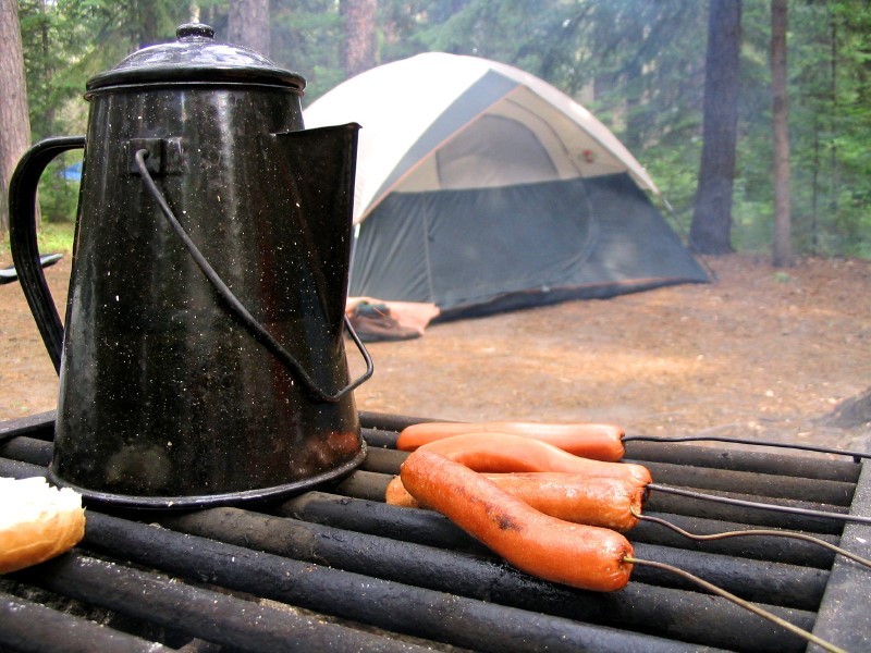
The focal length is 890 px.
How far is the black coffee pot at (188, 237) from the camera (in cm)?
39.0
